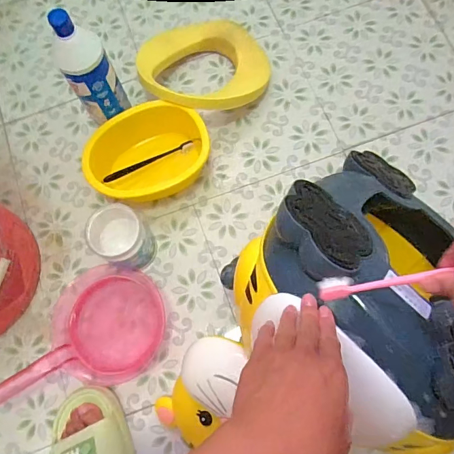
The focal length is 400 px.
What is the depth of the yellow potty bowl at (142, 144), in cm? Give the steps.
Edges: (82, 152), (210, 151)
Actual size ≈ 22.3 cm
Size in pixels = √((210 - 82)² + (152 - 151)²) = 128 px
Distance from the camera = focal length · actual size / size in pixels = 400 · 22.3 / 128 = 69.7 cm
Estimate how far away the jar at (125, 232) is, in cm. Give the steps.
Edges: (85, 236), (154, 236)
Actual size ≈ 11.1 cm
Size in pixels = 154 - 85 = 69 px
Distance from the camera = focal length · actual size / size in pixels = 400 · 11.1 / 69 = 64.3 cm
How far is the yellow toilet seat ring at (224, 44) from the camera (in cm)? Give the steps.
Edges: (136, 66), (271, 66)
Actual size ≈ 25.5 cm
Size in pixels = 271 - 136 = 135 px
Distance from the camera = focal length · actual size / size in pixels = 400 · 25.5 / 135 = 75.6 cm
